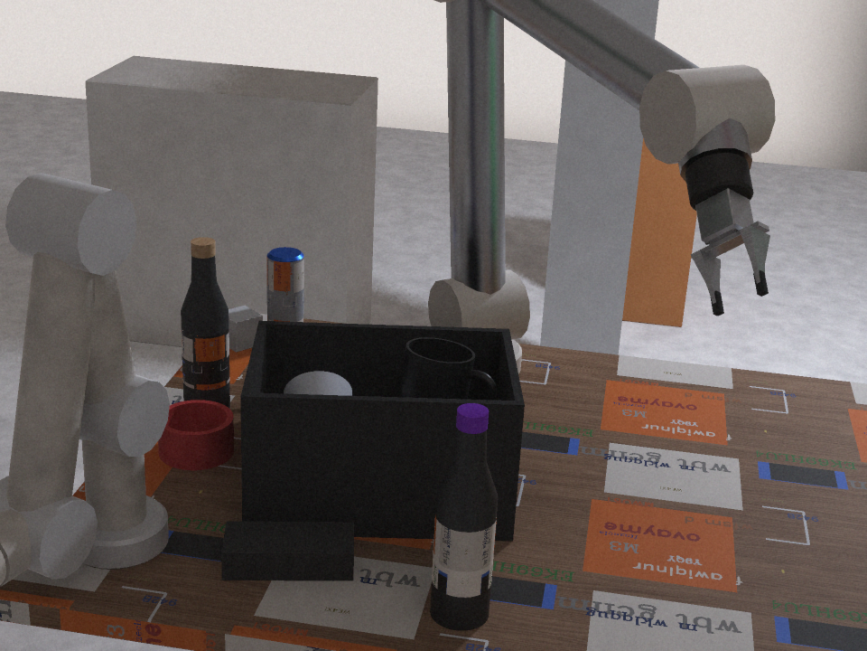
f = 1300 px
(1) Quick one: the bottle at (464, 528) nearer the lens than the can at (285, 285)? Return a boolean.
Solution: true
(2) Point (706, 298) or point (806, 475): which one is farther away from the camera?
Solution: point (706, 298)
(3) Pick the nearer of point (314, 341) and the block at (242, 327).
Solution: point (314, 341)
(4) Can you tell how far point (327, 446) is from the camera?
Solution: about 1.39 meters
(5) So how far away from us is point (182, 618) in this picture?
Solution: about 1.29 meters
(6) I need to know which is nearer the camera, point (383, 183) or point (574, 80).
Solution: point (574, 80)
(7) Could you tell me how far apart the bottle at (464, 528) and the can at (285, 285) really are?
Solution: about 0.70 meters
